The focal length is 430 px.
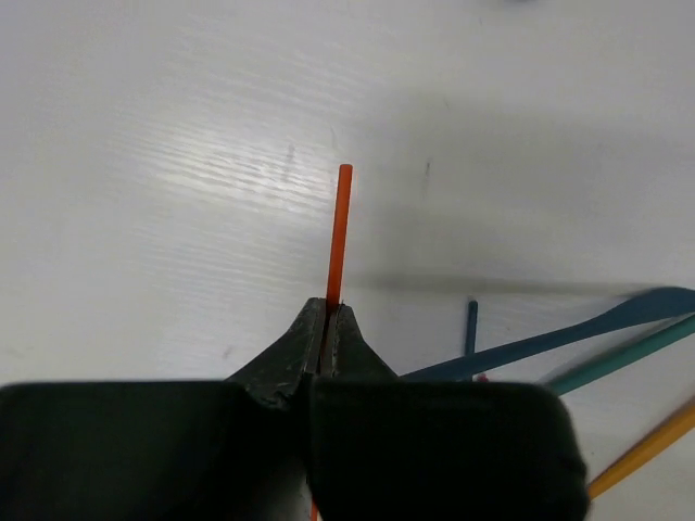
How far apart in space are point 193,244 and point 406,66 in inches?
5.01

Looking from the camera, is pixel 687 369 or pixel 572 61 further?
pixel 687 369

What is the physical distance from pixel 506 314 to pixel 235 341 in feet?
0.441

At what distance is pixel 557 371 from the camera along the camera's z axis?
20.9 centimetres

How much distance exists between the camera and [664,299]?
19.7 cm

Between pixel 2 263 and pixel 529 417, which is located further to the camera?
pixel 2 263

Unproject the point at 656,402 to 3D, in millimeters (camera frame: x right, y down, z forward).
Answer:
(154, 69, 210)

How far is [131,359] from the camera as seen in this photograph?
0.723ft

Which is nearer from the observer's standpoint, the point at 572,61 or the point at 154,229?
the point at 572,61

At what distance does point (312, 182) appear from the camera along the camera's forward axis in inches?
7.72

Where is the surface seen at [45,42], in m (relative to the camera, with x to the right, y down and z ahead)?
(-0.136, -0.099, 0.189)

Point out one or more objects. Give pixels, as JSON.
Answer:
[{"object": "chopstick", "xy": [339, 228]}]

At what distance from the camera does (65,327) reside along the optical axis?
21.9 centimetres

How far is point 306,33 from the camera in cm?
18.3

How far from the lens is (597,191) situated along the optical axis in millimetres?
190

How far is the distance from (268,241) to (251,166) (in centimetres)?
3.5

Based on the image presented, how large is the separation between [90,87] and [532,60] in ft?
0.645

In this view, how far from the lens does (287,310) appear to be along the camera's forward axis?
0.689 ft
